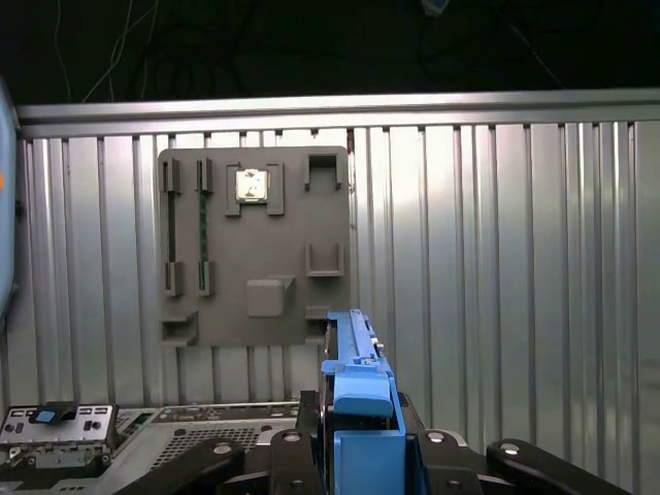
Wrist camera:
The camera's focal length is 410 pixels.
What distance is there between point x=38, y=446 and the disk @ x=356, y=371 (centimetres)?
Roughly 33.0 centimetres.

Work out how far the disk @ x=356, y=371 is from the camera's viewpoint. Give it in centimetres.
Looks like 14.0 centimetres.

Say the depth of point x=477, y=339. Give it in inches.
Roughly 18.1 inches from the viewpoint.

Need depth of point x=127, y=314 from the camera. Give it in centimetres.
Looks like 45.6 centimetres.

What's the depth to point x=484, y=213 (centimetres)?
About 45.7 centimetres from the camera.

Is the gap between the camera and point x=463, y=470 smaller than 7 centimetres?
no

